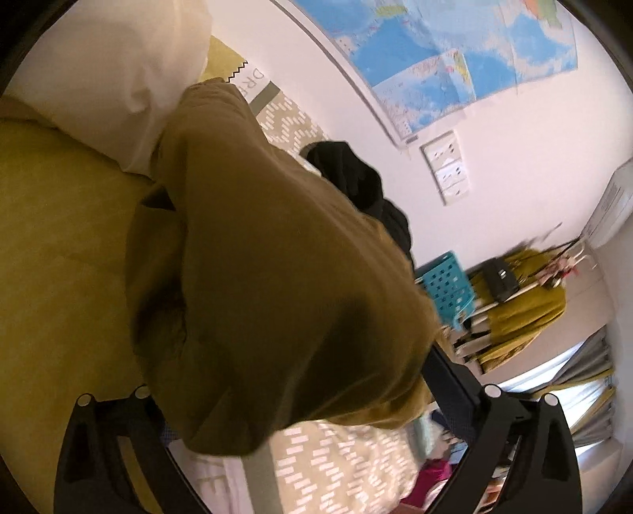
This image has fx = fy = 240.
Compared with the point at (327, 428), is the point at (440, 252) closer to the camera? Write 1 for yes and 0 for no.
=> 0
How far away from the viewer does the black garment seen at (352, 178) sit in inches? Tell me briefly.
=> It's roughly 17 in from the lens.
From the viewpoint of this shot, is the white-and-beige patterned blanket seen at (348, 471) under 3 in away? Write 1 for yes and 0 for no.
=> 0
